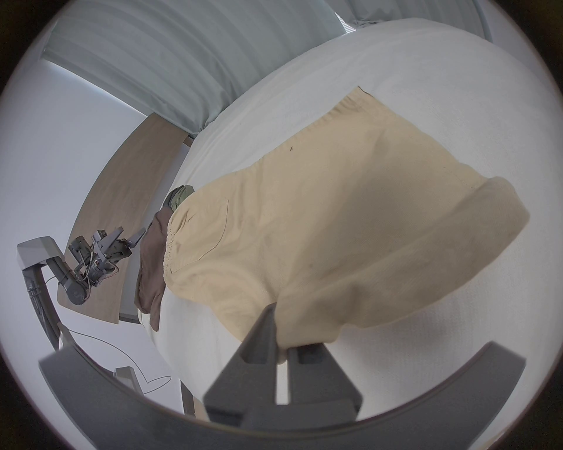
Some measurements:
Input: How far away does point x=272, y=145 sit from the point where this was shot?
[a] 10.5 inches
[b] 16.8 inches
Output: a
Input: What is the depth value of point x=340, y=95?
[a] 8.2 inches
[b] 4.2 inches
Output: a
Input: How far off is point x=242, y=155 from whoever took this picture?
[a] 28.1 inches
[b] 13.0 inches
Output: b
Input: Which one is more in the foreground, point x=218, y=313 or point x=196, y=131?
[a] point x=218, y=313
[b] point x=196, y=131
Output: a
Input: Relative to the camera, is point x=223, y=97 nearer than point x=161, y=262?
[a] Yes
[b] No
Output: b
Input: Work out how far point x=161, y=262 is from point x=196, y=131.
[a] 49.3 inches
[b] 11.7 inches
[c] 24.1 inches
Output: a
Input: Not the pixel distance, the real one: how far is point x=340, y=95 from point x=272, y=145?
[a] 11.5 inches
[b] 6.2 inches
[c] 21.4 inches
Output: b
